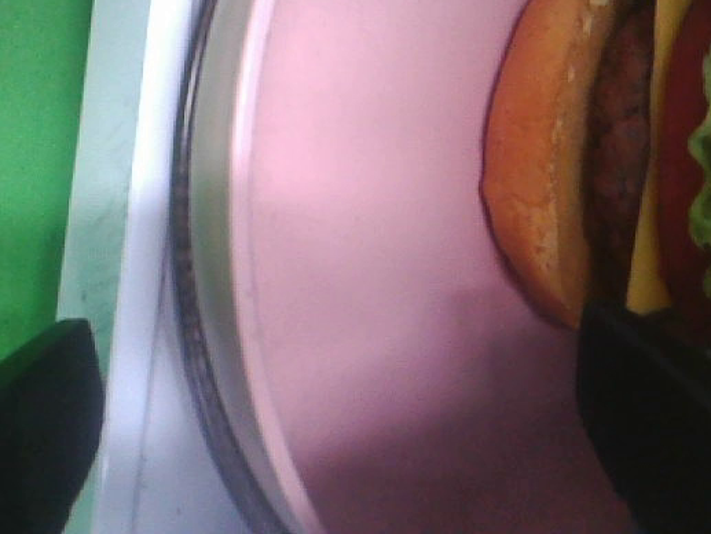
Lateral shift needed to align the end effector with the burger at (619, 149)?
6.9 cm right
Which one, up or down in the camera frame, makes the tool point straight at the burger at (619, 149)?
up
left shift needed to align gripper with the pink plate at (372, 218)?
no
